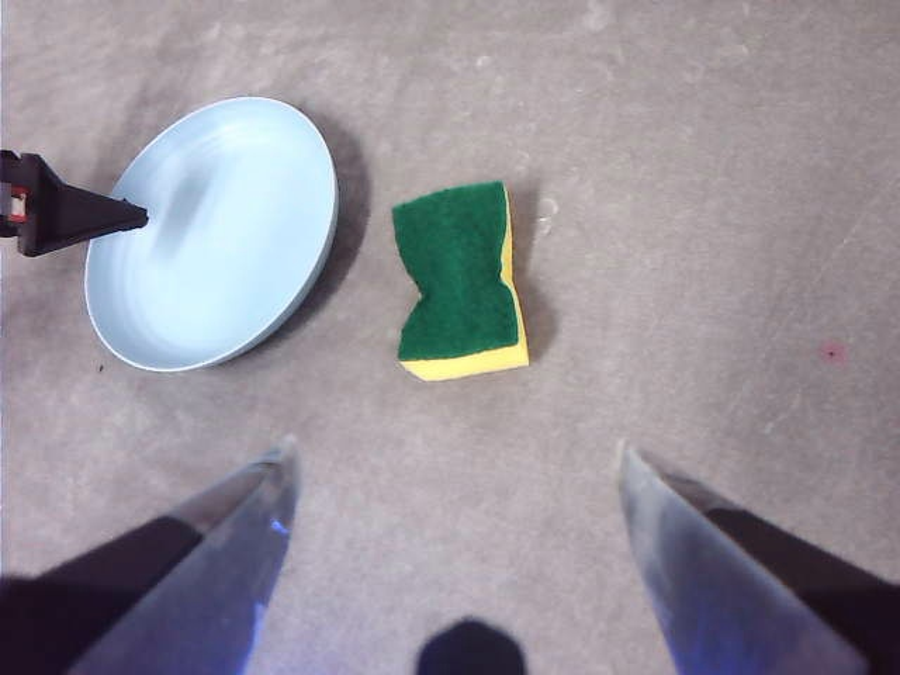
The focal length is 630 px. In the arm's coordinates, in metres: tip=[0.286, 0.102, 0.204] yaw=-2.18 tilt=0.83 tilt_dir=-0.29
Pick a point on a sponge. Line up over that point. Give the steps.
Sponge: at (464, 329)
Going straight down, the gripper lands at: (588, 544)
Gap right in the image ≈ -0.050 m
Gap up in the image ≈ 0.104 m
Image right, in the arm's axes = (cos(yaw), sin(yaw)) = (cos(-2.18), sin(-2.18)) = (-0.572, -0.820)
Image up, in the arm's axes = (-sin(yaw), cos(yaw)) = (0.820, -0.572)
Move = gap right × image right + gap up × image up = -0.050 × (-0.572, -0.820) + 0.104 × (0.820, -0.572) = (0.114, -0.018) m
Target = tip + move = (0.286, 0.102) + (0.114, -0.018) = (0.400, 0.084) m
Length of the move = √(0.114² + (-0.018)²) = 0.115 m
Lined up before moving (within 0.02 m)? 0.115 ≥ 0.02, so no
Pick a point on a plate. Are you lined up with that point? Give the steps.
Plate: at (235, 186)
Going straight down, the gripper lands at: (588, 544)
Gap right in the image ≈ -0.230 m
Gap up in the image ≈ 0.248 m
Image right, in the arm's axes = (cos(yaw), sin(yaw)) = (cos(-2.18), sin(-2.18)) = (-0.572, -0.820)
Image up, in the arm's axes = (-sin(yaw), cos(yaw)) = (0.820, -0.572)
Move = gap right × image right + gap up × image up = -0.230 × (-0.572, -0.820) + 0.248 × (0.820, -0.572) = (0.335, 0.047) m
Target = tip + move = (0.286, 0.102) + (0.335, 0.047) = (0.621, 0.149) m
Length of the move = √(0.335² + 0.047²) = 0.338 m
Lined up (within 0.02 m)? 0.338 ≥ 0.02, so no
